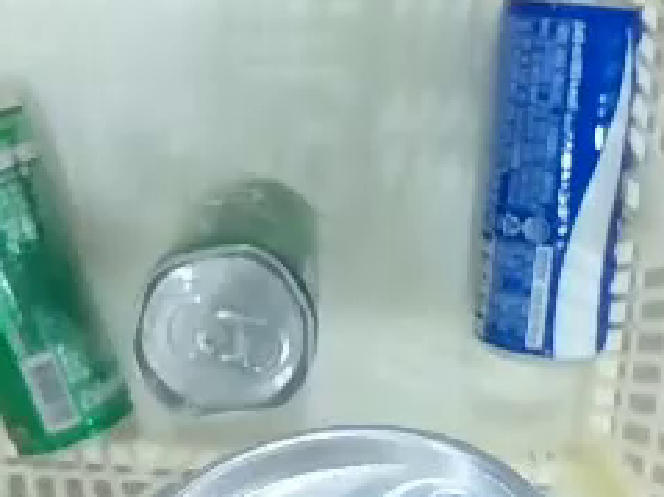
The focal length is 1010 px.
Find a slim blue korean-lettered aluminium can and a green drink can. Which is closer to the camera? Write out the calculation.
Slim blue korean-lettered aluminium can: at (565, 73), depth ≈ 33.9 cm
Green drink can: at (226, 329), depth ≈ 27.9 cm
Depths: 27.9 < 33.9
Answer: green drink can
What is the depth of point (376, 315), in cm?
41.3
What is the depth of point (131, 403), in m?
0.419
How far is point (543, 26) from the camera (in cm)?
33.9
